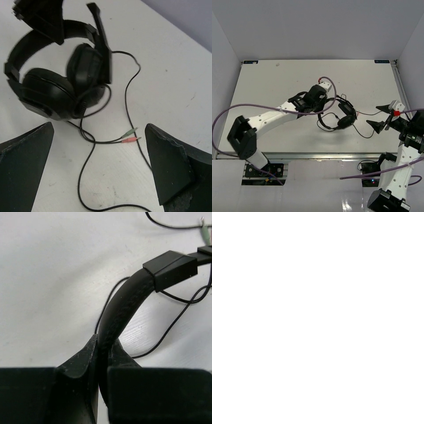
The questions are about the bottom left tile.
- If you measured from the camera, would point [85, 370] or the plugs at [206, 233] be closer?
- Point [85, 370] is the nearer one.
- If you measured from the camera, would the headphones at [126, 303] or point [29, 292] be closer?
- The headphones at [126, 303] is the nearer one.
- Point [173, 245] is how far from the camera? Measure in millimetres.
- It's roughly 271 mm from the lens.
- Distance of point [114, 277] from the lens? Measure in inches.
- It's roughly 10.8 in from the lens.
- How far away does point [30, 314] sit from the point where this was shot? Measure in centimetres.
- 27.5 cm.
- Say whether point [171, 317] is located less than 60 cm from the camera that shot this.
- Yes.
